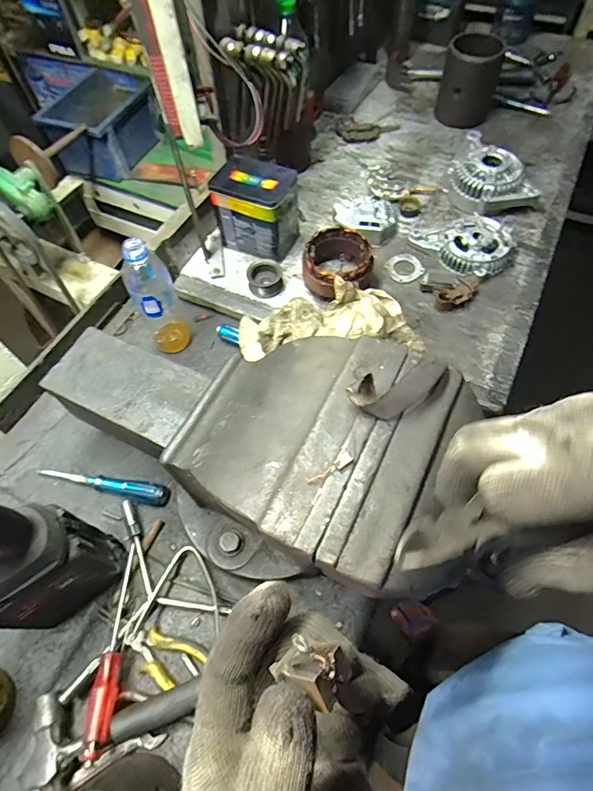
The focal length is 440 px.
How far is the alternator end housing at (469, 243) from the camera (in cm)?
75.6
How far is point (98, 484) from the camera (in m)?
0.597
